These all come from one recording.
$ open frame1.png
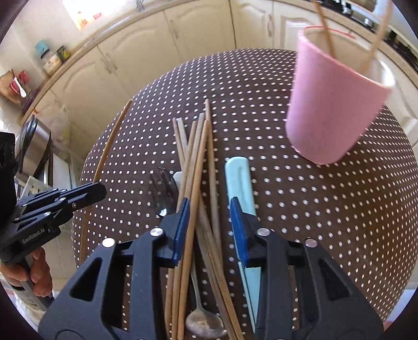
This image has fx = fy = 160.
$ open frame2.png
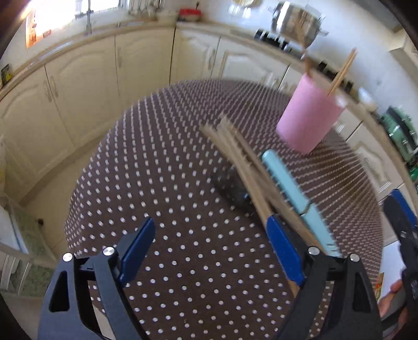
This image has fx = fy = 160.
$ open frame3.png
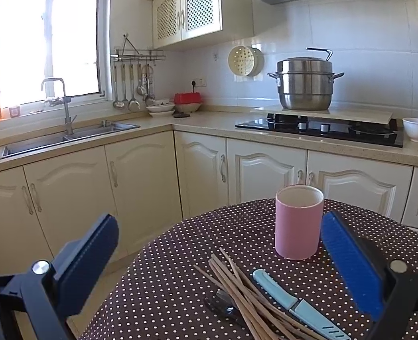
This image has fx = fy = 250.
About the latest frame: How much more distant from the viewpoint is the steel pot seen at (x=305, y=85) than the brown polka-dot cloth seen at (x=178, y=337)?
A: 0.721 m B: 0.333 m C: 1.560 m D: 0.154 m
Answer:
A
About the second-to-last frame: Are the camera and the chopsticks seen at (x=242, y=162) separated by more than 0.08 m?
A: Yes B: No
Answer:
A
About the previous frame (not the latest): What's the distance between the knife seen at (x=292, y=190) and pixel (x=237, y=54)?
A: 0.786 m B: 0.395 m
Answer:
A
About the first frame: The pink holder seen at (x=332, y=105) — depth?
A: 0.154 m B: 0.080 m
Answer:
B
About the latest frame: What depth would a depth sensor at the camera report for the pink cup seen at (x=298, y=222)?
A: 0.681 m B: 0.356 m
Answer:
B
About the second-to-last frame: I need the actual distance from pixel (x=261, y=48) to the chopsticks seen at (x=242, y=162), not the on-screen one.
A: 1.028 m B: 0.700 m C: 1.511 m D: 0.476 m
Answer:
B
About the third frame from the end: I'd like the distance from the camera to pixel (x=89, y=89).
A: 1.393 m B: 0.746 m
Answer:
B
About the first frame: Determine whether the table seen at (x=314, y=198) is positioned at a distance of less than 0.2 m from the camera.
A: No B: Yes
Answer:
B
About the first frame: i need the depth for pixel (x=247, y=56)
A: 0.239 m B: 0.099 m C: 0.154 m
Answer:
A
